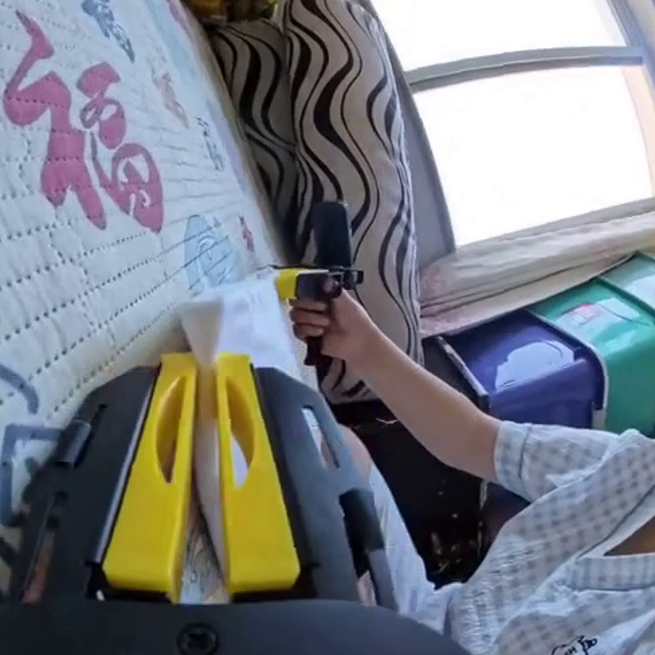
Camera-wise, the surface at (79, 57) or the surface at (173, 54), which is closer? the surface at (79, 57)
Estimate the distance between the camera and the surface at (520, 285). 132.1 centimetres
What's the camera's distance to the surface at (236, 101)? 90.1 centimetres
